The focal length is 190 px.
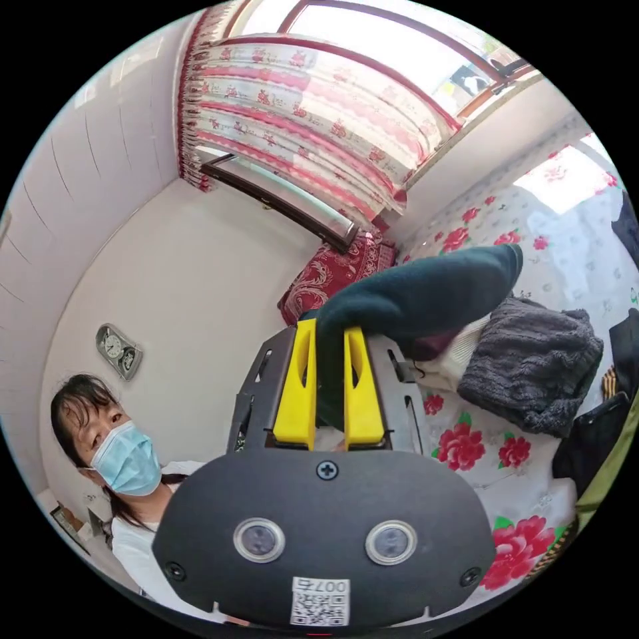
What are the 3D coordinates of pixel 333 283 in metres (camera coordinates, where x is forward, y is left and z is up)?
(1.302, -0.119, 0.287)

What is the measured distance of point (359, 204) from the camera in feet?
4.499

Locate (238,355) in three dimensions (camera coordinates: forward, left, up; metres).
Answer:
(1.416, 0.634, -0.253)

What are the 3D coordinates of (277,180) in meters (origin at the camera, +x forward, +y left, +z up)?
(1.382, 0.357, 1.306)

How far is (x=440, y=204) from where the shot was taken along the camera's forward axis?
106.5 centimetres

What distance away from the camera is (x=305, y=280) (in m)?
1.297

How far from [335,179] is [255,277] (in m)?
1.124

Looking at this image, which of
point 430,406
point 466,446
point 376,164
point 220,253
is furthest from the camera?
point 220,253

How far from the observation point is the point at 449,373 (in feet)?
1.500

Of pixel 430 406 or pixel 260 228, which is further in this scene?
pixel 260 228

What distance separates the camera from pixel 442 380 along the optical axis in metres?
0.503

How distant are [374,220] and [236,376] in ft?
5.687

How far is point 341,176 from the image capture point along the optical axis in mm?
1227

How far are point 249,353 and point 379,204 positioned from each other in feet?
5.354

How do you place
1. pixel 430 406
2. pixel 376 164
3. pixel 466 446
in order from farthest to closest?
pixel 376 164 → pixel 430 406 → pixel 466 446

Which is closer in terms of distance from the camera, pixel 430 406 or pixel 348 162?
pixel 430 406

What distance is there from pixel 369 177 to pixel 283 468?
5.300ft

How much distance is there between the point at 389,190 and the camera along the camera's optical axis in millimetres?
1133

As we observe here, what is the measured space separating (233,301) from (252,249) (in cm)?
57.6

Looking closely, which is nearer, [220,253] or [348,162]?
[348,162]

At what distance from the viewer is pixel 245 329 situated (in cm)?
151.1

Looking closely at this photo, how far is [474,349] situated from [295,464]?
55.0 cm

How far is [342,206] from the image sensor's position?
4.673 feet
